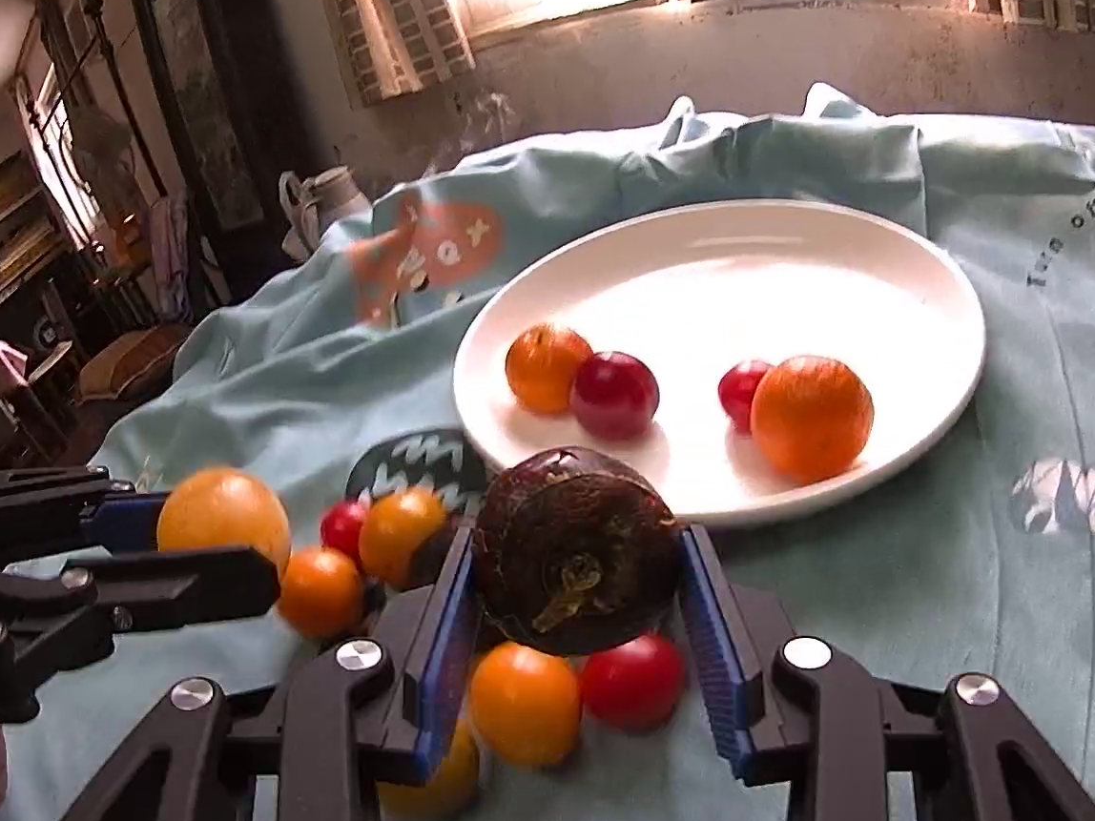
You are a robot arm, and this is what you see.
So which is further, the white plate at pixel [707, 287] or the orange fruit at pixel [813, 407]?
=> The white plate
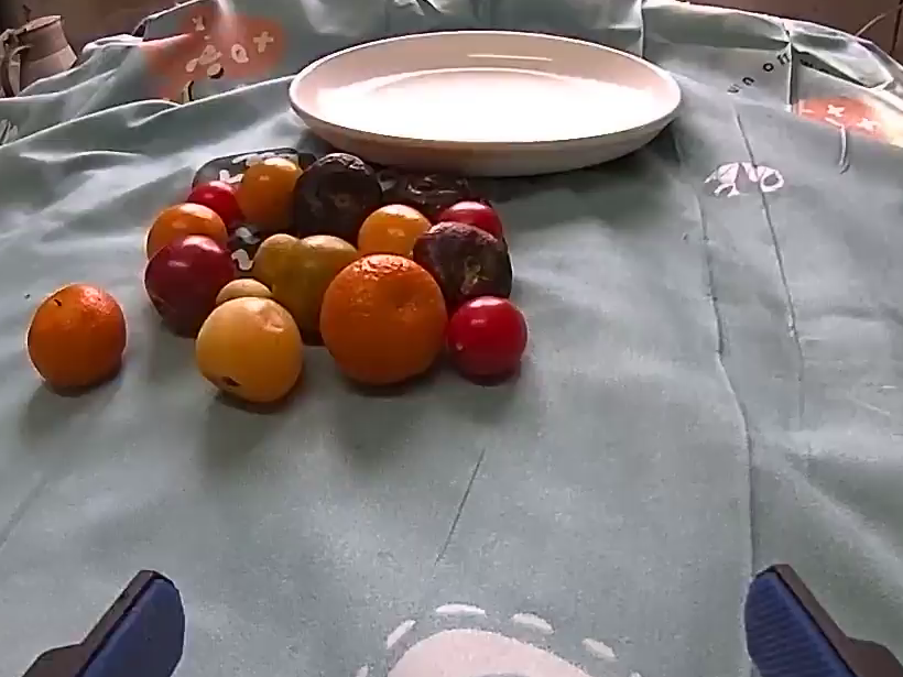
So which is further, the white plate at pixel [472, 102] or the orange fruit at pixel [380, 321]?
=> The white plate
